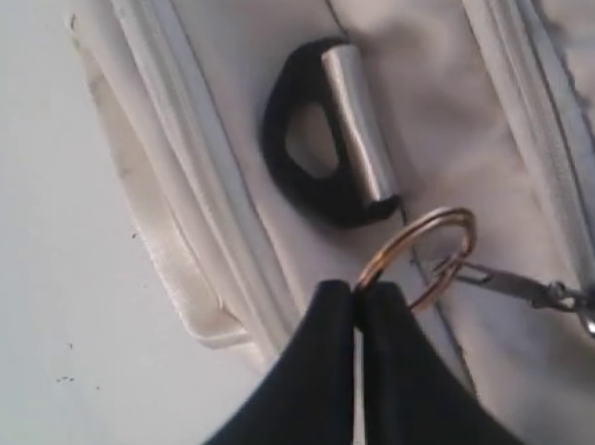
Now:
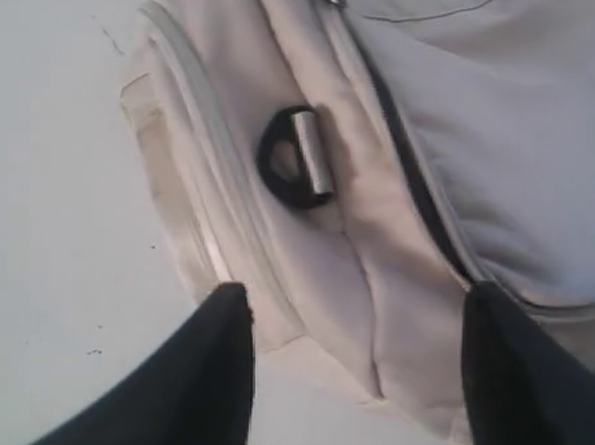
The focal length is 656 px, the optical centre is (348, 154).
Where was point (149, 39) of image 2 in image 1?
out of view
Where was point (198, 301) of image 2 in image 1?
on the gripper
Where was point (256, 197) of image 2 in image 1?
[259, 209]
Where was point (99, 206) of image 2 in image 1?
[56, 169]
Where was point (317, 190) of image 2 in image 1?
[376, 193]
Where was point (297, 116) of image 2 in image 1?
[333, 56]
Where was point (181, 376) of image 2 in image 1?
on the gripper
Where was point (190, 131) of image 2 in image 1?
[137, 85]
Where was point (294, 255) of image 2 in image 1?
hidden
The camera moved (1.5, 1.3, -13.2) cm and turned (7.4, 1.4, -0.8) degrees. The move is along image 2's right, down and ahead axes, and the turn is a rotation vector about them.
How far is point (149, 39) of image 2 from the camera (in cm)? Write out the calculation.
Match in image 1: out of view, so can't triangulate
Estimated depth ≈ 30.9 cm
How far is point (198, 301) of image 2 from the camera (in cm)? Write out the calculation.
Match in image 1: it moves with the camera, so can't triangulate
Estimated depth ≈ 10.5 cm
